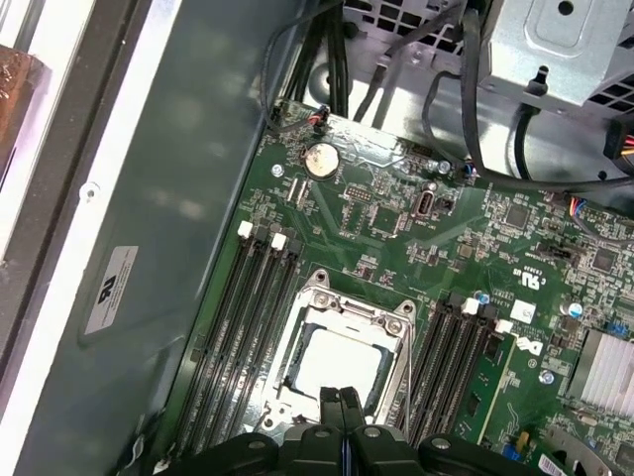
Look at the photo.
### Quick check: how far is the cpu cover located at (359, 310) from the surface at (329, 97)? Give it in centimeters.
13.7 cm.

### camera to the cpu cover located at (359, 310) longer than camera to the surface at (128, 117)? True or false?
True.

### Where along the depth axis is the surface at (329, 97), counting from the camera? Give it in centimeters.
25.3 cm.

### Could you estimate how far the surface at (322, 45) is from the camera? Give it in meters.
0.256 m.

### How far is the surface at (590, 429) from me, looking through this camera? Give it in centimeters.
23.3 cm.

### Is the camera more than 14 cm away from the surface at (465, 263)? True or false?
True.

